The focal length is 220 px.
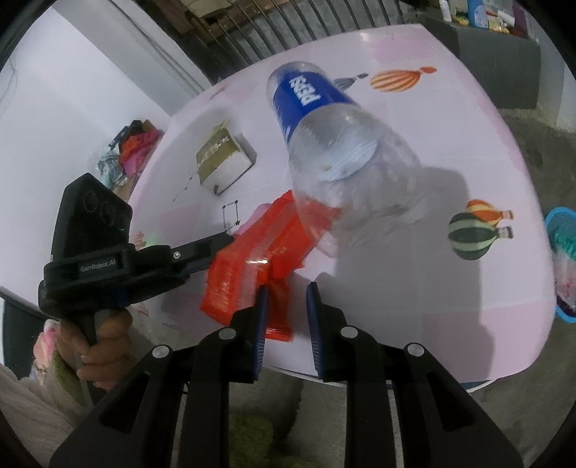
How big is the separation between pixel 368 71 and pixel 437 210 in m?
0.225

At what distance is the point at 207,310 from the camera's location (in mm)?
129

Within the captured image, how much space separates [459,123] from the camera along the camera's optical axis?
5.12 inches

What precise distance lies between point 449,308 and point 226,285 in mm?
129

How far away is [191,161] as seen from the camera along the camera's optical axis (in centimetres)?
31.4

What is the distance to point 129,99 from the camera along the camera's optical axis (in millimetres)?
878

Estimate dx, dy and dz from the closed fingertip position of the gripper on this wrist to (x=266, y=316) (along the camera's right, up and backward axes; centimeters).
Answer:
(-1.0, -0.2, 2.7)

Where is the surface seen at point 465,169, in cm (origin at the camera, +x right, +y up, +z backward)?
(13.1, 5.0, -11.6)

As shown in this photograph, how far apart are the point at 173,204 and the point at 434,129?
0.317 meters

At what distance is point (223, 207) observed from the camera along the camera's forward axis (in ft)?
0.715

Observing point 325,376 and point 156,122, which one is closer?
point 325,376

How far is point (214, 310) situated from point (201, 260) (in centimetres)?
3.5

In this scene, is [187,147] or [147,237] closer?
[147,237]

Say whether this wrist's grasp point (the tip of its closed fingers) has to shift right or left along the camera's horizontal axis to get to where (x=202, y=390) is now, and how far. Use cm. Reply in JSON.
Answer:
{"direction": "left", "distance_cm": 2.5}

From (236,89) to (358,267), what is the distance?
452 mm

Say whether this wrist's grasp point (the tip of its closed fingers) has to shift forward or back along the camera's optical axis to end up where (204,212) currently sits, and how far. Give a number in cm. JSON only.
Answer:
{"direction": "forward", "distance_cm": 10.2}

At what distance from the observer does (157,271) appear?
0.127m

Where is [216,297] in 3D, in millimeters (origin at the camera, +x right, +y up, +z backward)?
(-41, -36, -127)

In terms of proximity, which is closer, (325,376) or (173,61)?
(325,376)

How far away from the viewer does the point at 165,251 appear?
128 millimetres

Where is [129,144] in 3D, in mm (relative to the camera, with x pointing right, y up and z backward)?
(-916, 547, -988)

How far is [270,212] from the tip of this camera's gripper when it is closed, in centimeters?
5.8

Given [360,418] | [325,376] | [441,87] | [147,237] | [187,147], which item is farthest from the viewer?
[187,147]

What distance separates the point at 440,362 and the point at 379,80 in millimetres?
282

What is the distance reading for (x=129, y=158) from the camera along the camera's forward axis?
100.5 centimetres

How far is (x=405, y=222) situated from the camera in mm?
126

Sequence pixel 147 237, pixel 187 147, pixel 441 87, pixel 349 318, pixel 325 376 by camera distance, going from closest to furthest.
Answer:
1. pixel 325 376
2. pixel 349 318
3. pixel 441 87
4. pixel 147 237
5. pixel 187 147
